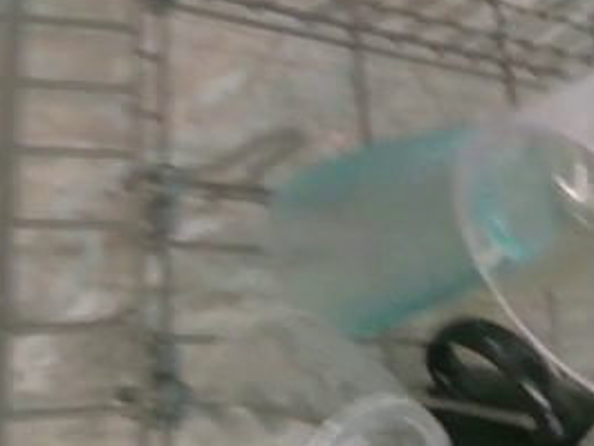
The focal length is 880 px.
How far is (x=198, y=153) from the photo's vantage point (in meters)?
0.433

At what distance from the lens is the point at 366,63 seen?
0.511 meters

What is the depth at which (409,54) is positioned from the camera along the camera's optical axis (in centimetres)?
52.9

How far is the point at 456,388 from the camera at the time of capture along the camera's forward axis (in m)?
0.370

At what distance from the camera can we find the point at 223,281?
417 millimetres

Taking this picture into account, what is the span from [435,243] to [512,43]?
30.0cm

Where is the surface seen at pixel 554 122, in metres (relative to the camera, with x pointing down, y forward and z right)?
(-0.024, 0.204, 0.062)

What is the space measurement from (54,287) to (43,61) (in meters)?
0.104

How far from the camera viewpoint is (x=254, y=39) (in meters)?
0.476

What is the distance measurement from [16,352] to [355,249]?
0.140m

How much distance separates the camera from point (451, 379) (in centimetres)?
37.3

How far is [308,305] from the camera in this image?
0.367m

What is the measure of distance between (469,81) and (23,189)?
11.36 inches

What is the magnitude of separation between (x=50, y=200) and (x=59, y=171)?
0.046ft

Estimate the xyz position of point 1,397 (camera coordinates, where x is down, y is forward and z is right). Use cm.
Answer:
(6.5, 35.5, -11.2)

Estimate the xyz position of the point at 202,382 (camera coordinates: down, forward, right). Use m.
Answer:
(0.067, 0.395, -0.040)

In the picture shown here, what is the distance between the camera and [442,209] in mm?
317
